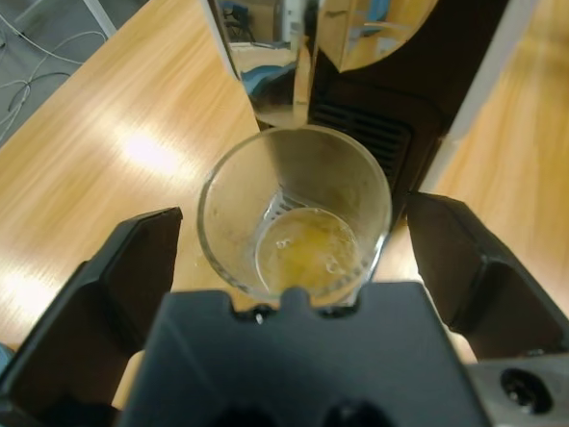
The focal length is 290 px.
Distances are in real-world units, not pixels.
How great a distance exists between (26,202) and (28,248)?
2.04 inches

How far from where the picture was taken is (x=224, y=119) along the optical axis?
0.282 metres

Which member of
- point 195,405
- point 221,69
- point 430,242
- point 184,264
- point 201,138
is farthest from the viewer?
point 221,69

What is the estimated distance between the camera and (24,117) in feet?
5.093

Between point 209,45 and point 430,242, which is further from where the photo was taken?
point 209,45

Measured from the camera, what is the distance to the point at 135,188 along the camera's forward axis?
0.260 metres

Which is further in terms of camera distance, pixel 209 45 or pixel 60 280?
pixel 209 45

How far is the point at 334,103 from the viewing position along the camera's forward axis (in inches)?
4.40

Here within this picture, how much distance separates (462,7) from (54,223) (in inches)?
12.41

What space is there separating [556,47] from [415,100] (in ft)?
0.955

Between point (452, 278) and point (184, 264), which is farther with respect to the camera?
point (184, 264)

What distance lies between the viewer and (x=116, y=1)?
6.373 feet

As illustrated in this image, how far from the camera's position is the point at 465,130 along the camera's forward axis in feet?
0.332

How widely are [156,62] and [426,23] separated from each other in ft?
1.117

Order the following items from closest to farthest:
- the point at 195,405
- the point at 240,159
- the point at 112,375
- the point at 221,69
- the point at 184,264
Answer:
the point at 195,405, the point at 112,375, the point at 240,159, the point at 184,264, the point at 221,69

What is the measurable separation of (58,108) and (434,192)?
1.300 feet

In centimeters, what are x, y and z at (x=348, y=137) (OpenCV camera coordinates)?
(2.5, -3.0, 11.3)

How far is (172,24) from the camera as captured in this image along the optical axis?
36.6cm

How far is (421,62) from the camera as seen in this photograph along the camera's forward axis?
8.6 cm

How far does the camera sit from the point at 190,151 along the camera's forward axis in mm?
270

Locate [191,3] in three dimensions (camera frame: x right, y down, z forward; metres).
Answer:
(-0.120, -0.270, 0.381)

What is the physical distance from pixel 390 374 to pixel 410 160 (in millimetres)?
100

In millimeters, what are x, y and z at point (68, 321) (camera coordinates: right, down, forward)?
(-49, 25, 64)
